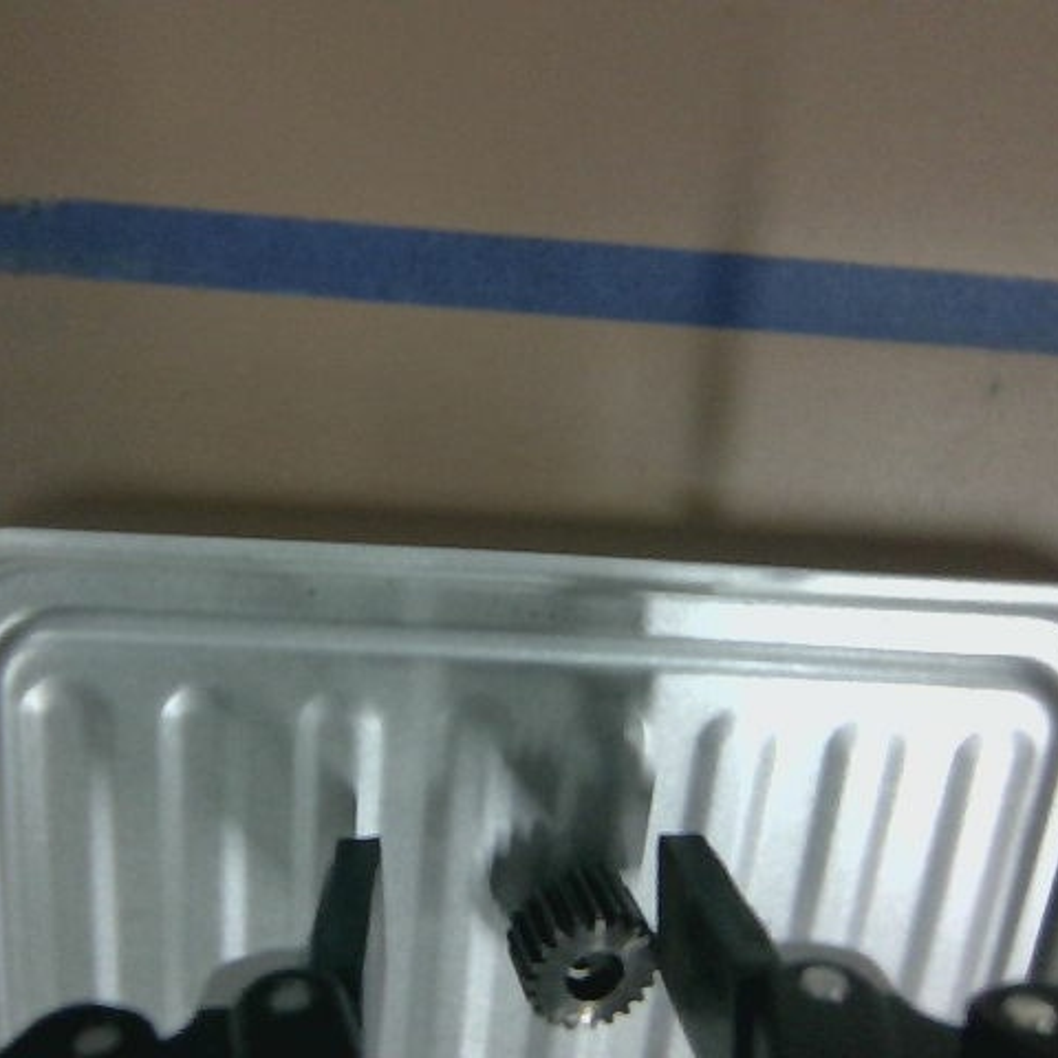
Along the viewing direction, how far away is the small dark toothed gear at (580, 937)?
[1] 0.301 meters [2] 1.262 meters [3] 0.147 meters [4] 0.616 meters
[3]

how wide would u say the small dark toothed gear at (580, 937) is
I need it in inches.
0.8 inches

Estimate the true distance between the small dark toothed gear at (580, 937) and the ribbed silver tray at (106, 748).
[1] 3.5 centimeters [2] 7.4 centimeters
[2]

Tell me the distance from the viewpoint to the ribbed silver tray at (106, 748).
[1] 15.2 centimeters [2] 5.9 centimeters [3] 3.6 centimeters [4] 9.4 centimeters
[1]

